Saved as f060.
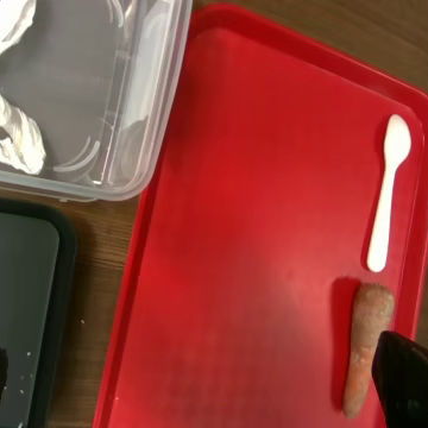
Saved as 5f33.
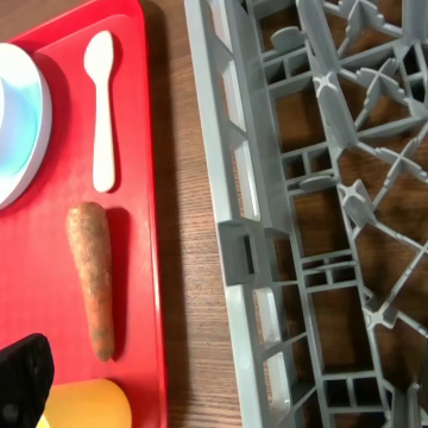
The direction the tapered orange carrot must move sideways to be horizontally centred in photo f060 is left.
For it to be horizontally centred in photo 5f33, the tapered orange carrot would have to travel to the right.
